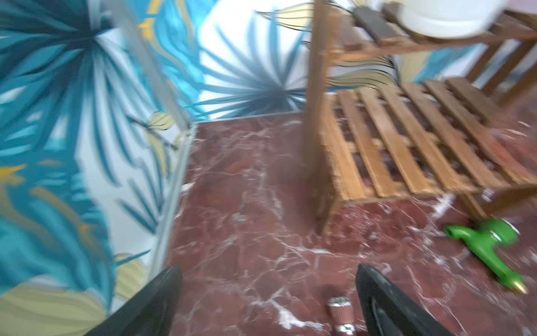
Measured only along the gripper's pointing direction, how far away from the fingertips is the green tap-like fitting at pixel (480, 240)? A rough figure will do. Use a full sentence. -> Ignoring sideways offset, the green tap-like fitting at pixel (480, 240) is ahead of the fingertips along the gripper's axis by 0.16 metres.
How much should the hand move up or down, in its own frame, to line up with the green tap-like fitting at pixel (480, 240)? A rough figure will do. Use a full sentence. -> The gripper's vertical error to the green tap-like fitting at pixel (480, 240), expressed in its own frame, is 0.16 metres down.
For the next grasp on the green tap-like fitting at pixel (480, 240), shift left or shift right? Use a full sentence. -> The green tap-like fitting at pixel (480, 240) is positioned to the gripper's right.
